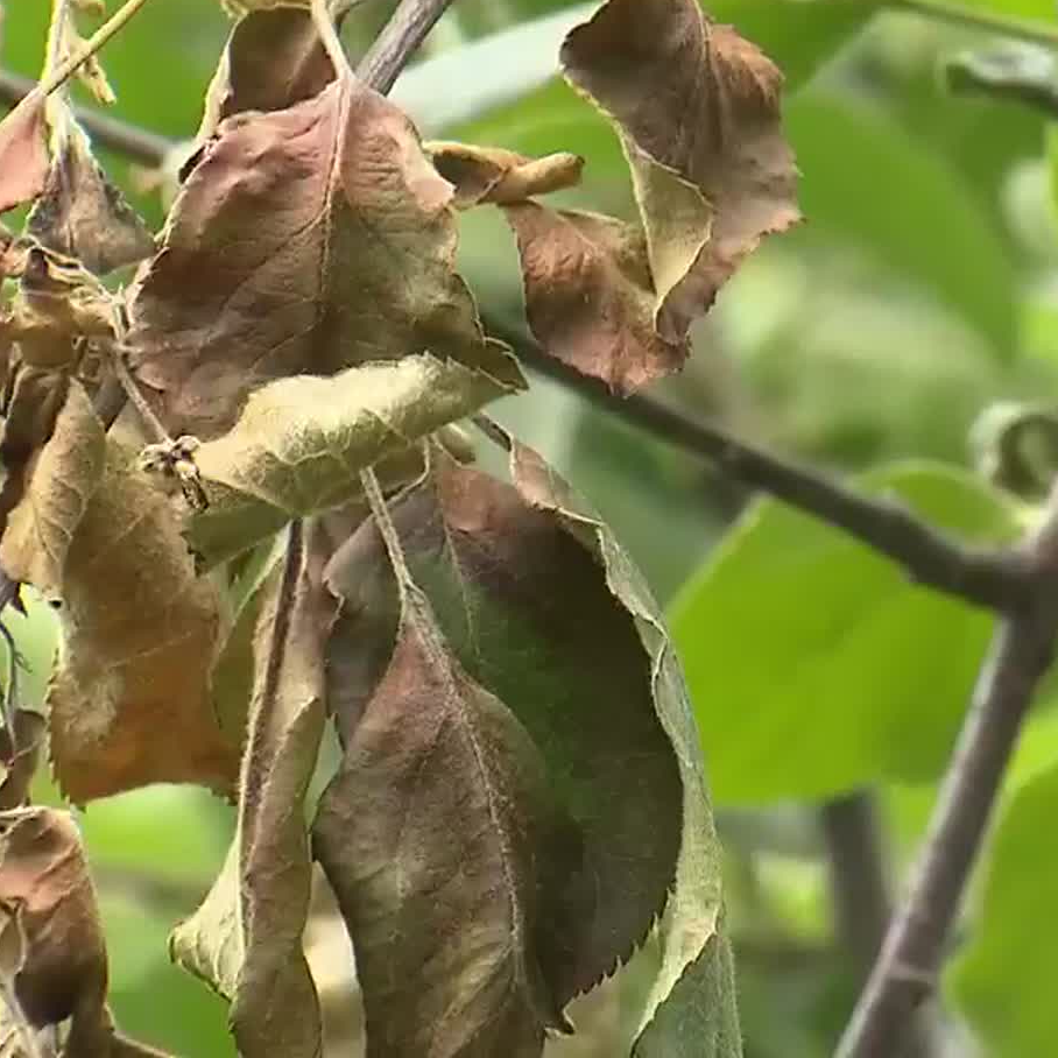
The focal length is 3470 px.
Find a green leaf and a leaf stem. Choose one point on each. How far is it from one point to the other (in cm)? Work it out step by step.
Green leaf: pixel (833, 644), depth: about 45.6 cm
Leaf stem: pixel (1039, 28), depth: about 43.2 cm
Gap in the image plane: about 8.2 cm
Depth gap = 45.6 - 43.2 = 2.4 cm
Distance = sqrt(gap in the image plane^2 + depth gap^2) = sqrt(8.2^2 + 2.4^2) = 8.5 cm
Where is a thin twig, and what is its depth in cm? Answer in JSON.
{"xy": [799, 487], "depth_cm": 40.0}
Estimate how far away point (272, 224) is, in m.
0.271
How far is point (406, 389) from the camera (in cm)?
26.5
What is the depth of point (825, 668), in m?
0.458
